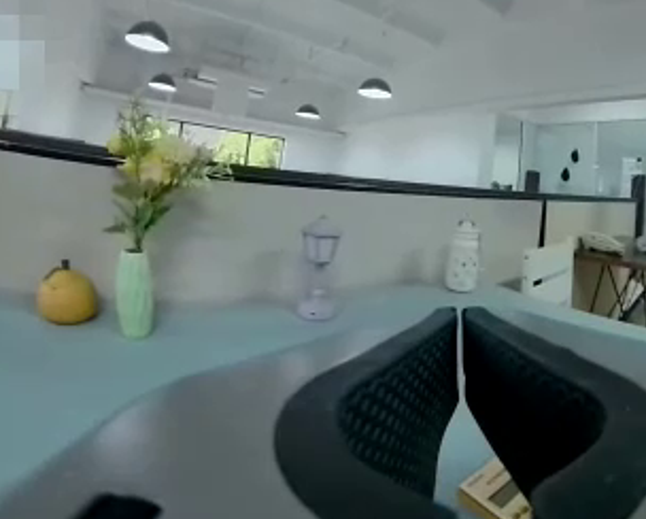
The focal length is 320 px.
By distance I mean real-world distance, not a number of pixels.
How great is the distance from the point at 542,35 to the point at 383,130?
3236 millimetres

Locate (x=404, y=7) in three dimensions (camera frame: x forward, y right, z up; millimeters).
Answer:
(3557, 916, 3536)

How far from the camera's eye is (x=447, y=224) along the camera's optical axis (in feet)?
2.924

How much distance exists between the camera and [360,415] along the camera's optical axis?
0.081 meters

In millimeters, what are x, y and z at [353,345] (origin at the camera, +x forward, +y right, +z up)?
(551, 45, -140)

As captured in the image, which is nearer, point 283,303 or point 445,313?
point 445,313

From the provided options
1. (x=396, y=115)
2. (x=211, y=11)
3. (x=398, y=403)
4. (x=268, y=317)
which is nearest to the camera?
(x=398, y=403)

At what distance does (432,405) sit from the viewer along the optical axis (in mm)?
98

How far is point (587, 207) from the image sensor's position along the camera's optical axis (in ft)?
4.273

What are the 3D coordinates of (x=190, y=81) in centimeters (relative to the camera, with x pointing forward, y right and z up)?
(536.8, -256.5, 290.1)

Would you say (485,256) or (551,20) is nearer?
(485,256)

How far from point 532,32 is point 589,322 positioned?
168.96 inches

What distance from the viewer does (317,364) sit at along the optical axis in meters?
0.495

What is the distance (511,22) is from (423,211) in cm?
431.3

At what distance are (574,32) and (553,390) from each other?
440.2cm

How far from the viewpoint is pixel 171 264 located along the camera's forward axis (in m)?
0.636

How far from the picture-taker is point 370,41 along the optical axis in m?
4.653

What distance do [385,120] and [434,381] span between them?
583.9 cm

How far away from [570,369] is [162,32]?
13.694 feet

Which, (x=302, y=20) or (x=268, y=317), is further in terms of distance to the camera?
(x=302, y=20)

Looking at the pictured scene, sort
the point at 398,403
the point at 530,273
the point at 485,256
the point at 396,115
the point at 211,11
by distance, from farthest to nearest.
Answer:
1. the point at 396,115
2. the point at 211,11
3. the point at 485,256
4. the point at 530,273
5. the point at 398,403

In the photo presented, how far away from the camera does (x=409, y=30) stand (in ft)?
12.843

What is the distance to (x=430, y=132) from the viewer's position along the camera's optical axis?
4.810m
